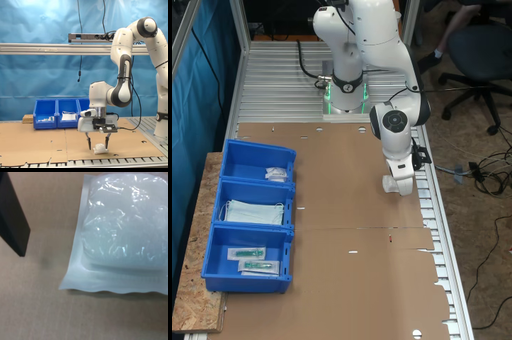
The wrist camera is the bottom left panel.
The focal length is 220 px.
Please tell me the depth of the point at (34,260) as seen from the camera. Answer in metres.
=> 0.137 m
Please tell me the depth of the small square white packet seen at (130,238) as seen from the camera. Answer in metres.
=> 0.108 m
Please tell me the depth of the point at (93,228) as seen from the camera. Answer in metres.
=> 0.113 m
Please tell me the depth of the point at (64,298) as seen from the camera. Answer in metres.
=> 0.126 m
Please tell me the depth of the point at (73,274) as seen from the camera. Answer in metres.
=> 0.128 m
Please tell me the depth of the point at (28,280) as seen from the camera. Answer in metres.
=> 0.132 m
